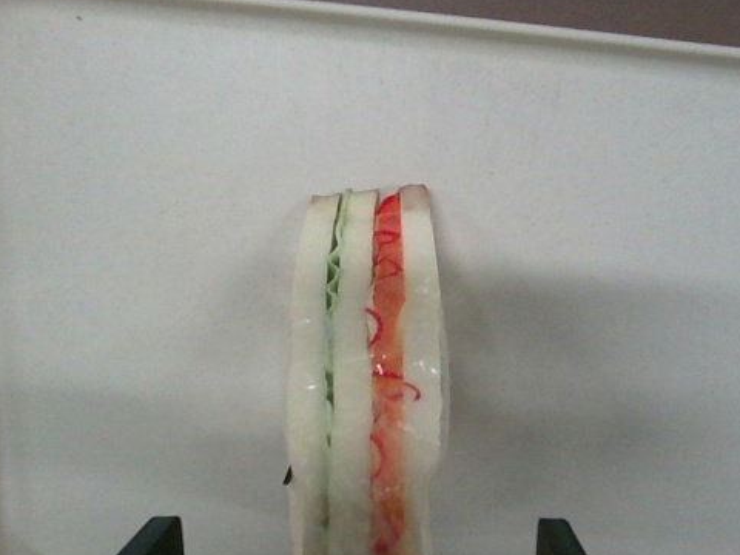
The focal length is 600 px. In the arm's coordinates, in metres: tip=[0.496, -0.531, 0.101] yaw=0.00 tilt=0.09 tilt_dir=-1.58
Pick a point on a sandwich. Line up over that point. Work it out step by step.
Sandwich: pixel (370, 404)
Where the gripper would land: (367, 509)
Gap right in the image ≈ 0.001 m
Gap up in the image ≈ 0.028 m
Image right, in the arm's axes = (cos(yaw), sin(yaw)) = (cos(0.00), sin(0.00)) = (1.000, 0.000)
Image up, in the arm's axes = (-sin(yaw), cos(yaw)) = (0.000, 1.000)
Move = gap right × image right + gap up × image up = 0.001 × (1.000, 0.000) + 0.028 × (0.000, 1.000) = (0.001, 0.028) m
Target = tip + move = (0.496, -0.531) + (0.001, 0.028) = (0.497, -0.503) m
Distance to move = √(0.001² + 0.028²) = 0.028 m
Lined up before the move (within 0.02 m)? 0.028 ≥ 0.02, so no
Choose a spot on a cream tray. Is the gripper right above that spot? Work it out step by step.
Cream tray: pixel (651, 235)
Where the gripper would land: (367, 509)
Gap right in the image ≈ 0.110 m
Gap up in the image ≈ 0.070 m
Image right, in the arm's axes = (cos(yaw), sin(yaw)) = (cos(0.00), sin(0.00)) = (1.000, 0.000)
Image up, in the arm's axes = (-sin(yaw), cos(yaw)) = (0.000, 1.000)
Move = gap right × image right + gap up × image up = 0.110 × (1.000, 0.000) + 0.070 × (0.000, 1.000) = (0.110, 0.070) m
Target = tip + move = (0.496, -0.531) + (0.110, 0.070) = (0.606, -0.461) m
Distance to move = √(0.110² + 0.070²) = 0.130 m
Lined up (within 0.02 m)? 0.130 ≥ 0.02, so no
